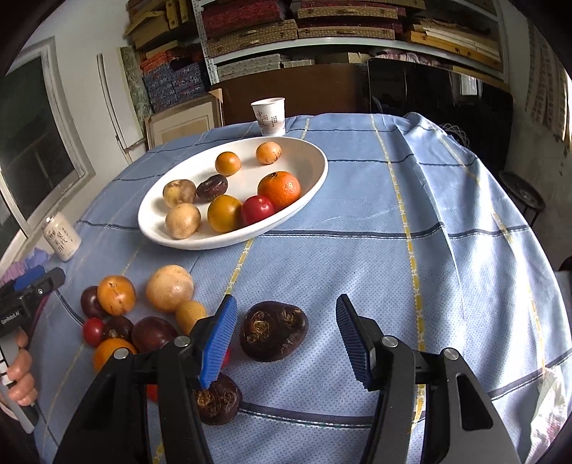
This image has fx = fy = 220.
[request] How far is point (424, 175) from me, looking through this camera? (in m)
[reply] 0.243m.
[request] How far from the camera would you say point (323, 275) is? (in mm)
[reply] 184mm.
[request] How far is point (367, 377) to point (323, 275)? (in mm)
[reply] 121mm.
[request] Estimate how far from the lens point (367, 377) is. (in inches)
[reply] 2.5in.
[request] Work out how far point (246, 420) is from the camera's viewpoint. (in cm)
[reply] 10.7cm.
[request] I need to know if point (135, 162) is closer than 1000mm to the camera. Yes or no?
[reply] Yes.
